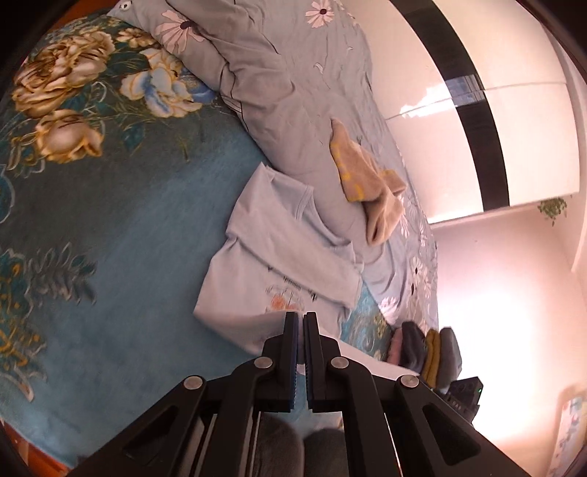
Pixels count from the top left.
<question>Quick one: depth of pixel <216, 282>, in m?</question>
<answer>Estimated at 0.294 m.</answer>
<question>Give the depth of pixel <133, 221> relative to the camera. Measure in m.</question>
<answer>The camera is 0.220 m from pixel <133, 221>.</answer>
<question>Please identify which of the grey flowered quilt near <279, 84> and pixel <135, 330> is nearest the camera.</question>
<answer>The nearer one is pixel <135, 330>.</answer>
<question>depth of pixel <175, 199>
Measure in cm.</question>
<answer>26.7 cm.</answer>
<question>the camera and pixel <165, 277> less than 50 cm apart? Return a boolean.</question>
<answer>true</answer>
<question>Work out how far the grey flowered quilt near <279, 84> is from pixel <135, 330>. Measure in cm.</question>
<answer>Straight line: 45.1 cm.</answer>
